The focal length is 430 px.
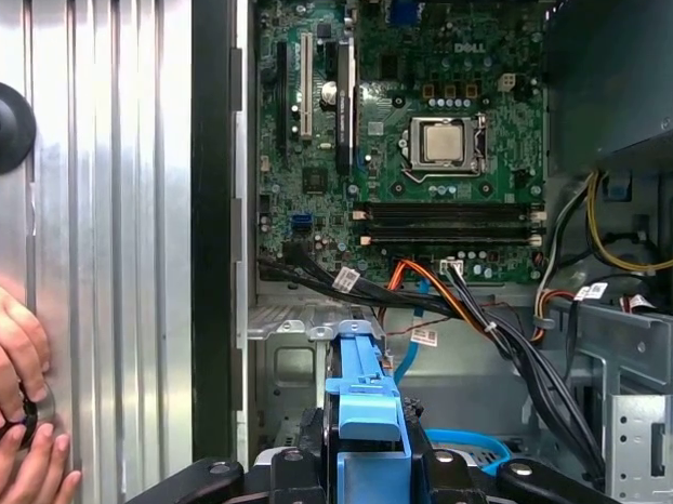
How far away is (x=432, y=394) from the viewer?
38.5cm

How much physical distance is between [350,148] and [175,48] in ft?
0.685

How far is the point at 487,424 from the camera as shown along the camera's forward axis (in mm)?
386

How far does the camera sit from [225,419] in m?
0.210

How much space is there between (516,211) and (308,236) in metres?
0.177

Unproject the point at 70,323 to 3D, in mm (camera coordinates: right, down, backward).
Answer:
(-243, 66, -386)

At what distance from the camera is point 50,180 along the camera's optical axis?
0.387 m

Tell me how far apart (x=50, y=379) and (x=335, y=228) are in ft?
0.971

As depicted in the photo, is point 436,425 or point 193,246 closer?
point 193,246

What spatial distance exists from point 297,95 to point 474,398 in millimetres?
309

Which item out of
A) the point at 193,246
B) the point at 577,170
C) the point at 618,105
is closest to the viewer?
the point at 193,246

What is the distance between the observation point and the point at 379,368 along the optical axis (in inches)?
6.92

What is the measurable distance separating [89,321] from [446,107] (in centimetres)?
37.0

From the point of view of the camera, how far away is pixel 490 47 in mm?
369

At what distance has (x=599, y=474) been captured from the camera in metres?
0.249

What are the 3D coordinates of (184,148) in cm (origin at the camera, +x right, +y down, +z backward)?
(-13.6, -9.3, -38.4)

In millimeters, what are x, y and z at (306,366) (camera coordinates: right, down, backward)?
(-26, 101, -379)

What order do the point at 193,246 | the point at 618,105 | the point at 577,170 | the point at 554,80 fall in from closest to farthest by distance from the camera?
the point at 193,246 < the point at 618,105 < the point at 577,170 < the point at 554,80

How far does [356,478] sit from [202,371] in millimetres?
116

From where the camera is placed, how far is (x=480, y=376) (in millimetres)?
386

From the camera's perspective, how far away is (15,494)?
34.1cm

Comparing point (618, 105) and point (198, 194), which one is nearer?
point (198, 194)

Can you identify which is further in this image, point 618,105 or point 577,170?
point 577,170
